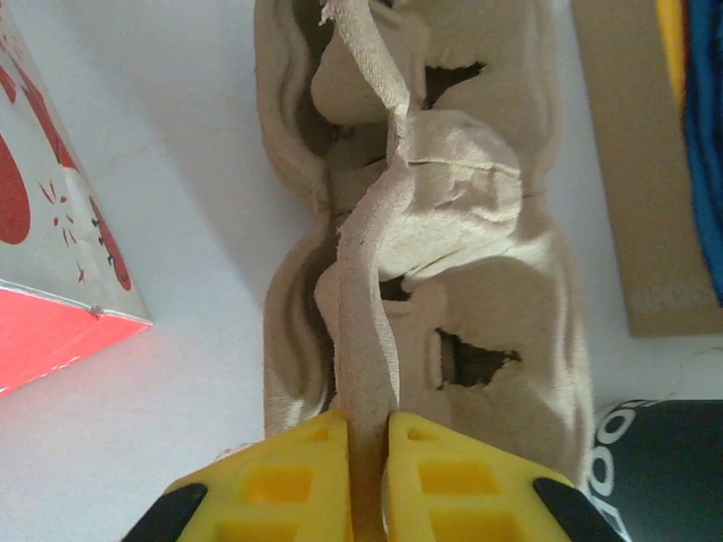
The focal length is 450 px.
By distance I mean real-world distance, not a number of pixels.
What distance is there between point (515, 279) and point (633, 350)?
13.7 centimetres

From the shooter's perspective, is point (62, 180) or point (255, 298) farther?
point (255, 298)

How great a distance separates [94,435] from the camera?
0.183 meters

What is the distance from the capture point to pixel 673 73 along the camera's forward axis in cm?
19.8

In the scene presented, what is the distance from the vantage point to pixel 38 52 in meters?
0.210

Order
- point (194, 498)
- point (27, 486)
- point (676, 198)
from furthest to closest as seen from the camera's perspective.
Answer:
1. point (676, 198)
2. point (27, 486)
3. point (194, 498)

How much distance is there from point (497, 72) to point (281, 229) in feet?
0.376

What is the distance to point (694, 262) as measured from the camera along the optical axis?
0.621 feet

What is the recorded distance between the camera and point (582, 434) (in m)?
0.128

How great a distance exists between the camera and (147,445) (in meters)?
0.186

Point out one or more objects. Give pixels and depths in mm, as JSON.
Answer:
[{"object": "tan pulp cup carrier", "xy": [475, 226], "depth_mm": 123}]

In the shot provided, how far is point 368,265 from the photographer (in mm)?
92

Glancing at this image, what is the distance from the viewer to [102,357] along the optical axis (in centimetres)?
18.9

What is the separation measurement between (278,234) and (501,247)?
4.47 inches

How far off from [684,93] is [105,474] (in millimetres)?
298

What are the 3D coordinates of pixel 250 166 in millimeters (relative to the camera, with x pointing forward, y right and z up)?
(216, -54, 51)

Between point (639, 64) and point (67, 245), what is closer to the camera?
point (67, 245)

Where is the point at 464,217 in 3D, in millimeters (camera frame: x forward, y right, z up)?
(120, 28, 14)
